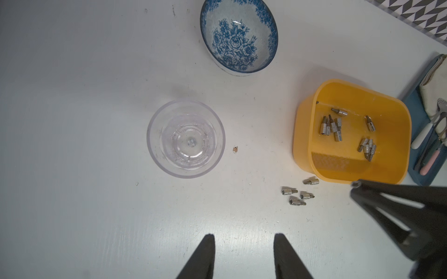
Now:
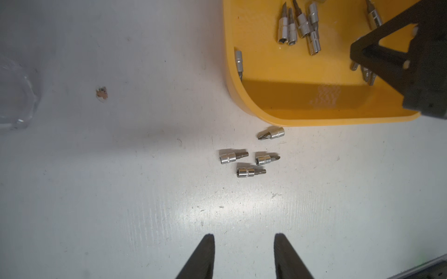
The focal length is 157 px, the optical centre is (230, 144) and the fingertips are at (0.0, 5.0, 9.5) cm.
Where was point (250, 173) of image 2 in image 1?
[297, 203]
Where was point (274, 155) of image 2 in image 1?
[311, 194]
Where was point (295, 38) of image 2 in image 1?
[328, 133]
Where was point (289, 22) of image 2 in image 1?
[326, 125]
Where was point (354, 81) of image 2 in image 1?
[359, 157]
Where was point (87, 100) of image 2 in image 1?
[228, 152]
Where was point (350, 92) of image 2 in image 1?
[356, 163]
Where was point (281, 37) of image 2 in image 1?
[322, 132]
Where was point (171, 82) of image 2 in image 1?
[265, 147]
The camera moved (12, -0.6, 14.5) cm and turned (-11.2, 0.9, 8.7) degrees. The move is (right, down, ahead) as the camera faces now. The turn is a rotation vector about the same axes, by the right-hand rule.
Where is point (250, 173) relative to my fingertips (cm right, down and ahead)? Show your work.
Same point in image 1: (297, 203)
Lens distortion: small
With the camera's turn undone = (297, 203) rotated by (11.2, -0.9, -8.7) degrees = (297, 160)
Disparity in x = 297 - 250 = 47 px
Pixels from centre = 297 - 230 = 67 px
Depth = (focal length × move right - pixels from centre × move ahead) / disparity = (157 × 12 - 67 × 14.5) / 47 = (1884 - 971.5) / 47 = 912.5 / 47 = 19.4 cm
Right of the camera ≈ 2.4 cm
Down from the camera ≈ 3.3 cm
Offset = (right, down, depth) - fingertips = (2.4, 3.3, 19.4) - (0.0, 5.0, 9.5) = (2.4, -1.7, 9.9) cm
Is that point where the fingertips would close? no
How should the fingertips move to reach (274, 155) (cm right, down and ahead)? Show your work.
Same point in image 1: (311, 194)
Lens distortion: small
With the camera's turn undone = (311, 194) rotated by (11.2, -0.9, -8.7) degrees = (309, 150)
Disparity in x = 309 - 274 = 35 px
Pixels from centre = 309 - 230 = 79 px
Depth = (focal length × move right - pixels from centre × move ahead) / disparity = (157 × 12 - 79 × 14.5) / 35 = (1884 - 1145.5) / 35 = 738.5 / 35 = 21.1 cm
Right of the camera ≈ 5.9 cm
Down from the camera ≈ 1.3 cm
Offset = (right, down, depth) - fingertips = (5.9, 1.3, 21.1) - (0.0, 5.0, 9.5) = (5.9, -3.7, 11.6) cm
Is that point where the fingertips would close? no
